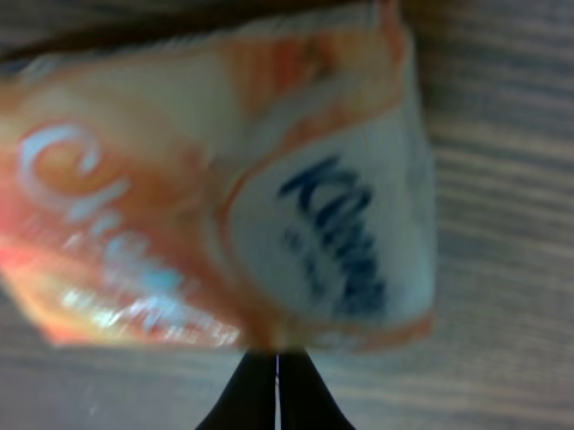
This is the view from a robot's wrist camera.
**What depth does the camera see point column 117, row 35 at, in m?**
0.064 m

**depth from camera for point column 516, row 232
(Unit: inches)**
3.1 in

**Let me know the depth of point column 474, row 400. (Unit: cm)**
12.4 cm

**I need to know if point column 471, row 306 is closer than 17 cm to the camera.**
Yes

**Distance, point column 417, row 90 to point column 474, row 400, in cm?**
10.7 cm

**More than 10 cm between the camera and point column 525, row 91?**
No

